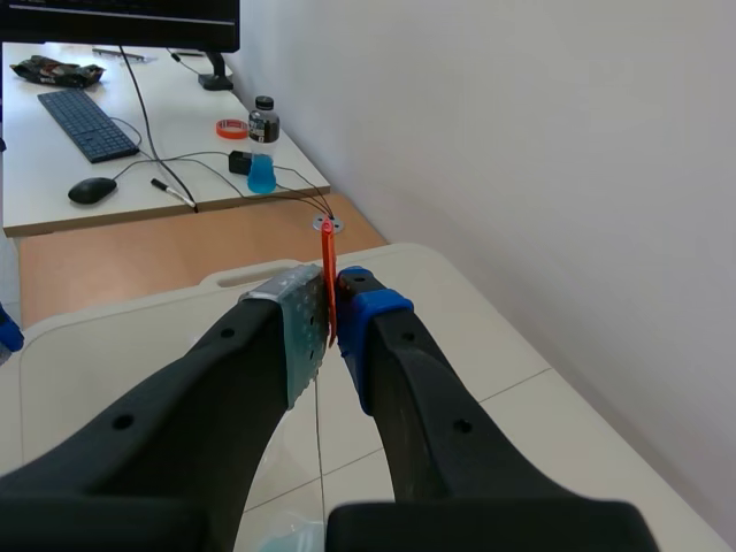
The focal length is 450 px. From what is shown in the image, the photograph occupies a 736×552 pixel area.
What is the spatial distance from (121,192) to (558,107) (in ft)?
2.942

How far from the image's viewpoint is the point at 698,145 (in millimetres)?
506

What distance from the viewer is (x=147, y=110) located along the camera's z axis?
1.296 meters

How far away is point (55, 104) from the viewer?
121.3 cm

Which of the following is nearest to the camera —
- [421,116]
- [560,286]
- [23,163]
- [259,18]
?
[560,286]

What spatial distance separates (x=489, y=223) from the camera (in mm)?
793

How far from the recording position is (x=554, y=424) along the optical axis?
49.4 centimetres

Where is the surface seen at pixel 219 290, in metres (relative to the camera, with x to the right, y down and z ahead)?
(-0.187, 0.021, 0.543)

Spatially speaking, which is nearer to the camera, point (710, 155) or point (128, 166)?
point (710, 155)

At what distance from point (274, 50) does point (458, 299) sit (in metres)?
1.080

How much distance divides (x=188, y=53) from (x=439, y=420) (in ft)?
6.359

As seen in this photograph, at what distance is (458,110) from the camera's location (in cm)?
79.5

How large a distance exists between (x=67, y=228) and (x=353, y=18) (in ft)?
2.448

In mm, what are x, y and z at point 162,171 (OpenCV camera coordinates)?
(-512, -245, 1081)

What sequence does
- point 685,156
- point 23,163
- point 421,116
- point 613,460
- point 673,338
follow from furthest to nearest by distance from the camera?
point 23,163
point 421,116
point 673,338
point 685,156
point 613,460

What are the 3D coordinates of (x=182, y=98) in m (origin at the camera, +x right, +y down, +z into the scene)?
(-0.603, -0.549, 1.400)

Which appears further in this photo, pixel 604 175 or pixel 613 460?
pixel 604 175

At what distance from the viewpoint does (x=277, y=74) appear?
1.343m

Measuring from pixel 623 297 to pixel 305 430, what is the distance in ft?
1.526

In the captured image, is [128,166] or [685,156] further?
[128,166]

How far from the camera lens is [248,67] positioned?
150.8 centimetres

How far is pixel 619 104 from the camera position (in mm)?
567

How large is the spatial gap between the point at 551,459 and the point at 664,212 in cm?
33.4
